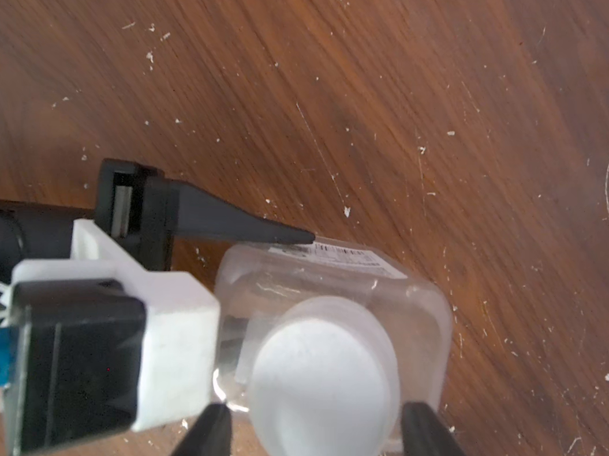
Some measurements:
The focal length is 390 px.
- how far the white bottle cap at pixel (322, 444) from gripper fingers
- It's 1.0 cm.
